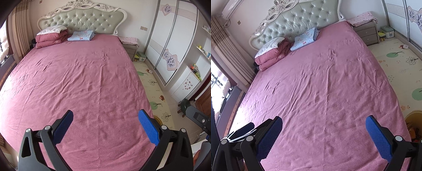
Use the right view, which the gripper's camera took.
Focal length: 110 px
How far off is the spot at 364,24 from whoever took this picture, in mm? 1365 millimetres
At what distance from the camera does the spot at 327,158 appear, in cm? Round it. 39 centimetres
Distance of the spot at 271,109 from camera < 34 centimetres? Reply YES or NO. NO
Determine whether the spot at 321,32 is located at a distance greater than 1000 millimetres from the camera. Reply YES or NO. YES
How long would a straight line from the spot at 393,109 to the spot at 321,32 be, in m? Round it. 1.62 metres
